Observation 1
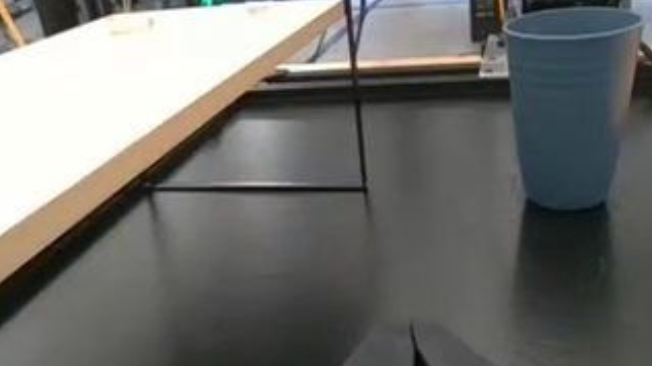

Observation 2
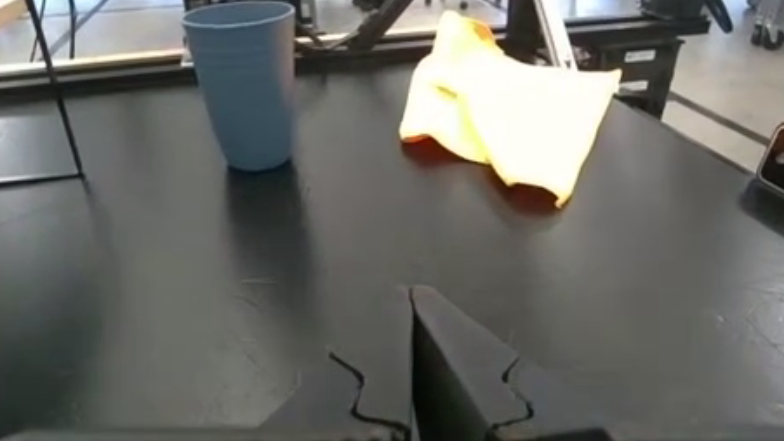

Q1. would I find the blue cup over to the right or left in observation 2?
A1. left

